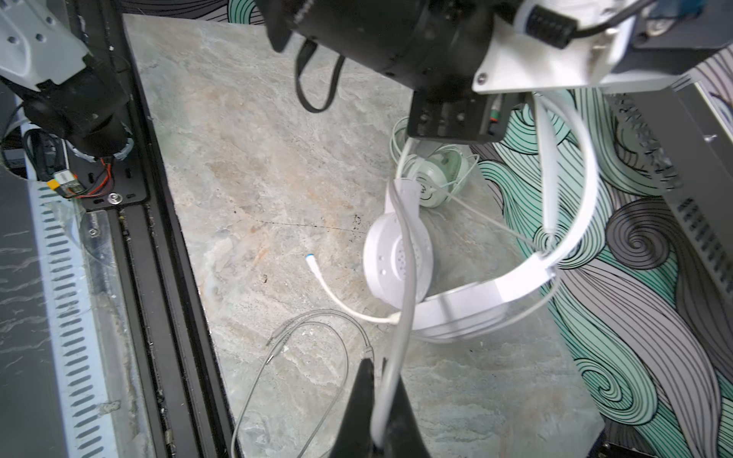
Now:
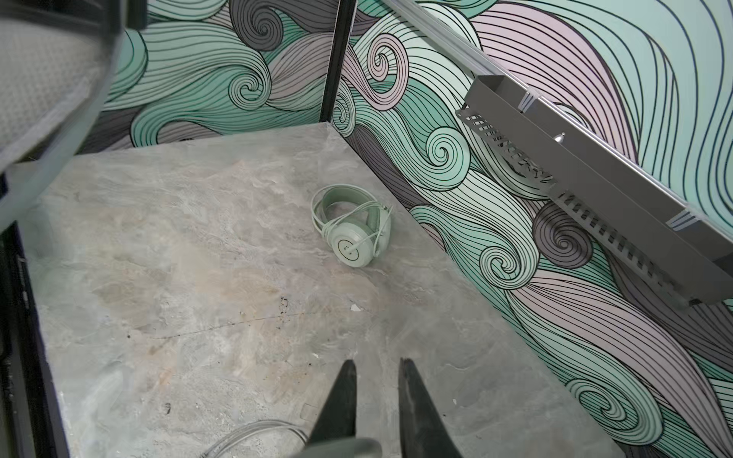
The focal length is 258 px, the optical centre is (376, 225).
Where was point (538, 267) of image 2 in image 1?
[597, 257]
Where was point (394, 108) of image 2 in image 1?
hidden
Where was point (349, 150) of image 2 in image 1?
hidden
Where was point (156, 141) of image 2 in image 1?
[249, 19]
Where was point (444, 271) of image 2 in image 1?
[498, 232]
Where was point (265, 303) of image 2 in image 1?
[341, 216]
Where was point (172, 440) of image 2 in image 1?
[268, 302]
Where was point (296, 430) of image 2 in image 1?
[357, 325]
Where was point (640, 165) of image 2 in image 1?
out of view
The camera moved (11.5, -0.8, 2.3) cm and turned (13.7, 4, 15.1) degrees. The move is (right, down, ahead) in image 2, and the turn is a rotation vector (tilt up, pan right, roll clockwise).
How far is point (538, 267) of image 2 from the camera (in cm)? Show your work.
In image 1: (597, 257)
Lens distortion: small
Corrected for the turn = (597, 257) rotated by (-13.7, -4, -15.1) degrees = (582, 262)
Shift in x = 582 − 538 = 44 px
Pixels from centre = 582 − 376 = 206 px
Depth = (focal length × move right − pixels from centre × move ahead) ÷ shift = (258 × 11.5 − 206 × 2.3) ÷ 44 = (2967 − 473.8) ÷ 44 = 2493.2 ÷ 44 = 56.7 cm
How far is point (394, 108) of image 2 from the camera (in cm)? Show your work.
In image 1: hidden, so can't triangulate
Estimated depth ≈ 72.7 cm
